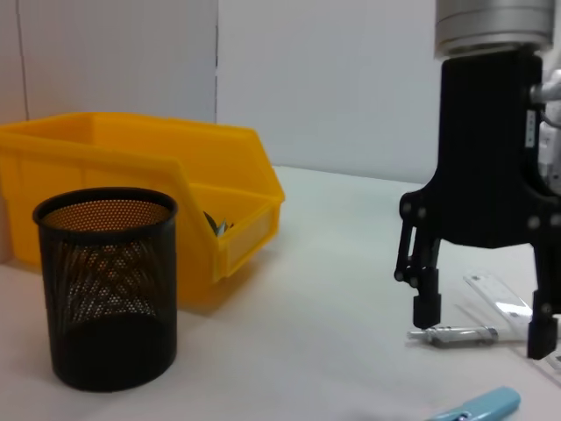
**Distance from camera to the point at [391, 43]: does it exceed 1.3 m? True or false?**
False

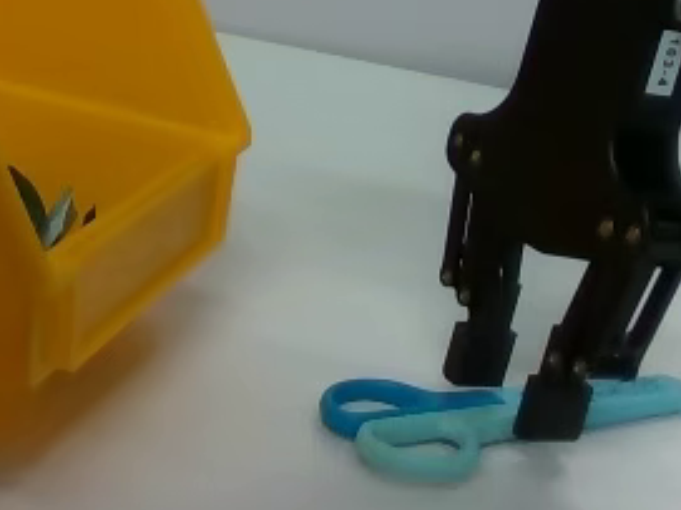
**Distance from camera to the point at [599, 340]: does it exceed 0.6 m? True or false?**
False

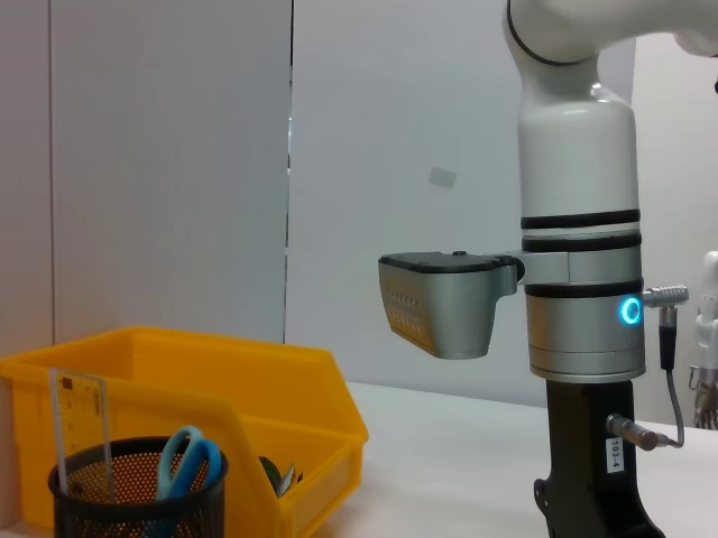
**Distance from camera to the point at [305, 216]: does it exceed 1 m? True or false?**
False

